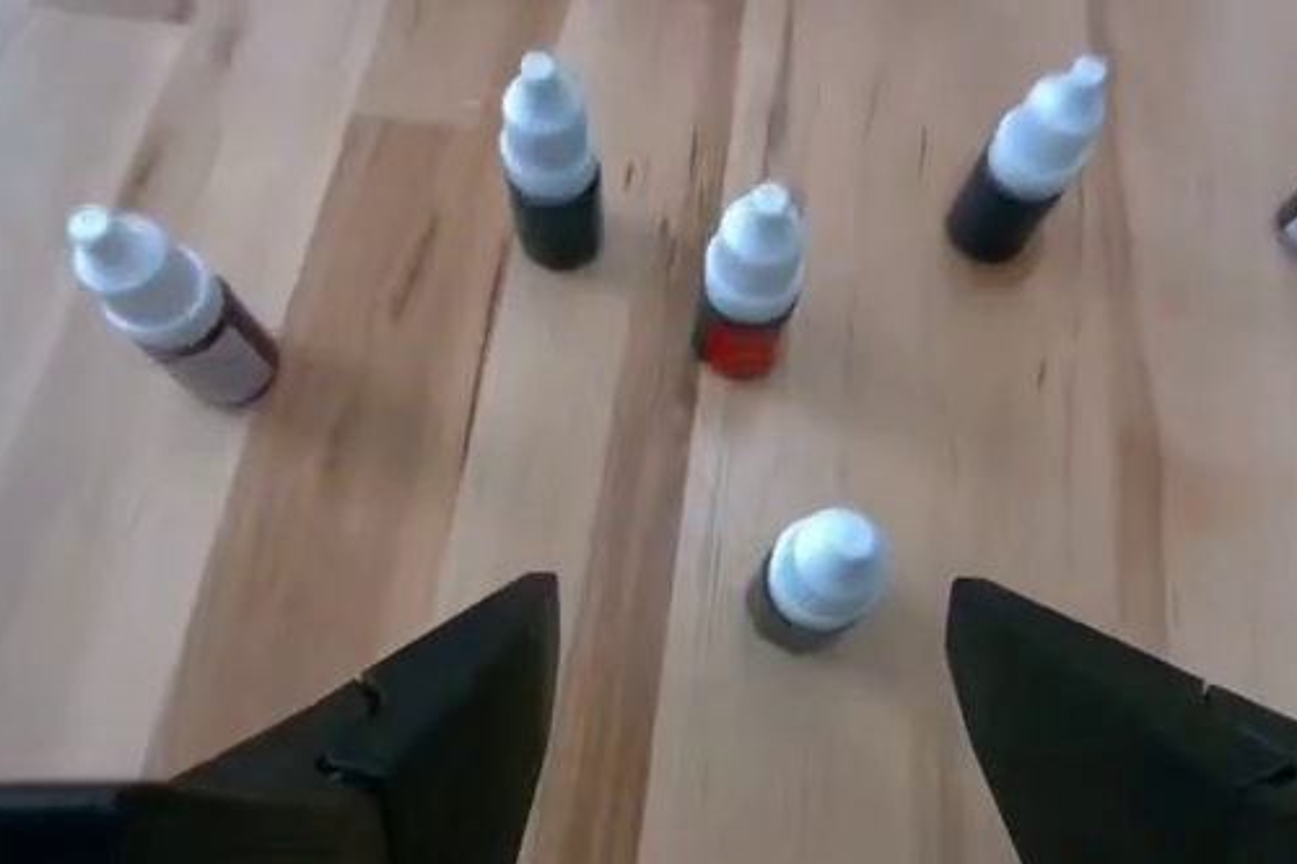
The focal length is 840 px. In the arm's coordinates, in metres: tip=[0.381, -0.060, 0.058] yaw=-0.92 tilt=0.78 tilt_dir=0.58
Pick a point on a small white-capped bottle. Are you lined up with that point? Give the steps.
Small white-capped bottle: at (818, 577)
Spot straight below the gripper: (730, 690)
Gap right in the image ≈ 0.009 m
Gap up in the image ≈ 0.010 m
Image right, in the arm's axes = (cos(yaw), sin(yaw)) = (cos(-0.92), sin(-0.92)) = (0.606, -0.796)
Image up, in the arm's axes = (-sin(yaw), cos(yaw)) = (0.796, 0.606)
Move = gap right × image right + gap up × image up = 0.009 × (0.606, -0.796) + 0.010 × (0.796, 0.606) = (0.013, -0.001) m
Goal = tip + move = (0.381, -0.060) + (0.013, -0.001) = (0.394, -0.061) m
Length of the move = √(0.013² + (-0.001)²) = 0.013 m
Lined up (within 0.02 m)? 0.013 < 0.02, so yes
